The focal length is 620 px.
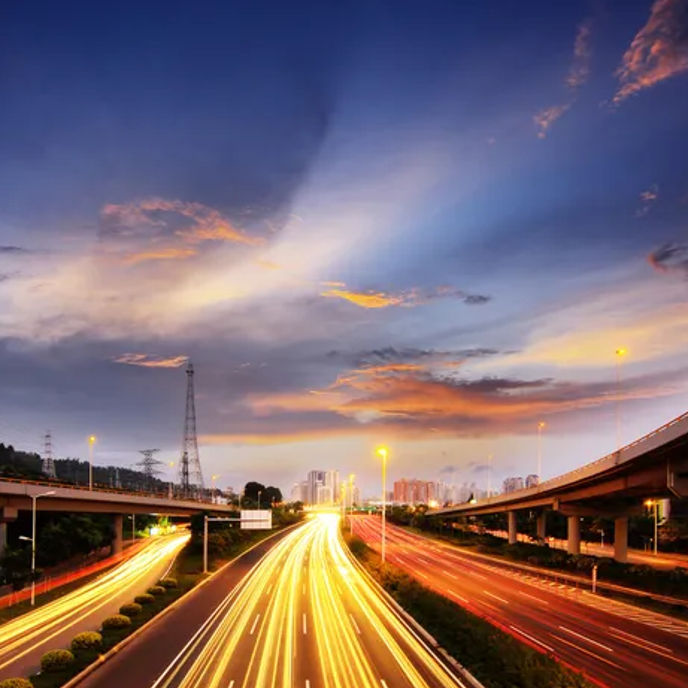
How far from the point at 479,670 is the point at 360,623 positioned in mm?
13561

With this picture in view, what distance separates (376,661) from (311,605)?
1741 cm

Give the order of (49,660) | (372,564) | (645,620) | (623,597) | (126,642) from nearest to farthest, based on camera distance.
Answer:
(49,660)
(126,642)
(645,620)
(623,597)
(372,564)

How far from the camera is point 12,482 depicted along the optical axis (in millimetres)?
59036

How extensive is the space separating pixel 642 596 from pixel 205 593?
37.9 meters

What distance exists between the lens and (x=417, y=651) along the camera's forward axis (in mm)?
31242

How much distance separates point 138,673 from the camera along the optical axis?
26.7 meters

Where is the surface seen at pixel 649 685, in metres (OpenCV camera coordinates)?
(13.30, 14.98, 27.19)

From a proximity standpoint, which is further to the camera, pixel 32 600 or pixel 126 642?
pixel 32 600

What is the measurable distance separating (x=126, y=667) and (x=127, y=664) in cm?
55

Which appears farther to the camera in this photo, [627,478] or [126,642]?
[627,478]

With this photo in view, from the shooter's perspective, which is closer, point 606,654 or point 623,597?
point 606,654

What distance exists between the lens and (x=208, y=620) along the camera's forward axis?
3931 cm

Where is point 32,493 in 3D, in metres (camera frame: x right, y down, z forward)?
(-31.62, 15.19, 60.01)

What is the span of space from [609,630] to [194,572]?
140 ft

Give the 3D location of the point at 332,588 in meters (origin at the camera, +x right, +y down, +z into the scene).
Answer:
(-1.11, 21.80, 53.85)

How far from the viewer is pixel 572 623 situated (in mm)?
41838

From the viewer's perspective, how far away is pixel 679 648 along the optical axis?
35380mm

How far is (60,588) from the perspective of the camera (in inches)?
2247

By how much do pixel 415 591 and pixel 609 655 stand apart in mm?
15075

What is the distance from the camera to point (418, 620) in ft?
125

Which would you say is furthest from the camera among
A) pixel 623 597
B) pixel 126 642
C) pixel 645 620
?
pixel 623 597

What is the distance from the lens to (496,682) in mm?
24575
